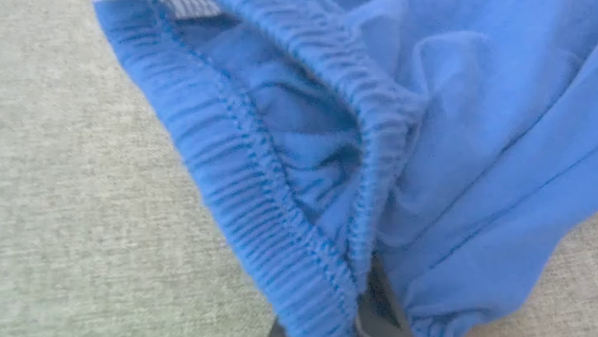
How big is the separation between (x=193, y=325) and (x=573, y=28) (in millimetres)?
163

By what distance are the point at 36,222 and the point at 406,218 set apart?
102 millimetres

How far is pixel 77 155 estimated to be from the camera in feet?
0.444

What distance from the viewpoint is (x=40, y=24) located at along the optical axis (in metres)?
0.178

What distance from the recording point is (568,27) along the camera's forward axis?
143 mm

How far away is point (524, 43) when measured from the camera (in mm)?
132

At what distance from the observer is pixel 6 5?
0.187 m

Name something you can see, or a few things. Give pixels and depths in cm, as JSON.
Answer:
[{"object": "ribbed elastic waistband", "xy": [259, 193], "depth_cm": 8.3}]

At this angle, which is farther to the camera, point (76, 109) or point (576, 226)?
point (76, 109)

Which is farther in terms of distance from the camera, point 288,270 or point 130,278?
point 130,278

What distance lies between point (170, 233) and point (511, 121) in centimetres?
10.4

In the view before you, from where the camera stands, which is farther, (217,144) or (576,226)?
(576,226)

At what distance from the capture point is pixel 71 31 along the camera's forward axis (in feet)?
0.573

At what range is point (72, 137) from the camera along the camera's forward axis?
5.50 inches

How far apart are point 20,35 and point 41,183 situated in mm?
75

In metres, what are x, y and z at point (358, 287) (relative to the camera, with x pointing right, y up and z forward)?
(0.012, -0.024, 0.080)

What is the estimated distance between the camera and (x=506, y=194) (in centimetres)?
11.4

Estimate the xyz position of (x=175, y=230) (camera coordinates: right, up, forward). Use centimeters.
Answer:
(-3.5, -1.8, 11.9)
